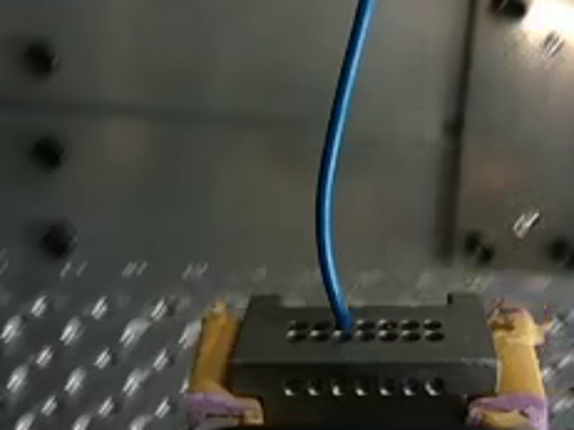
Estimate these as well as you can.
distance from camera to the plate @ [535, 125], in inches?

9.3 in

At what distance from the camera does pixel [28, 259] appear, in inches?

10.2 in

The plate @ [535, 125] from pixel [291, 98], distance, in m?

0.079 m

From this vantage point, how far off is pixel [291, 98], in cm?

24.0 cm

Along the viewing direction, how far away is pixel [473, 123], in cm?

23.7 cm

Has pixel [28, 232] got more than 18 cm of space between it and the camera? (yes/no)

yes

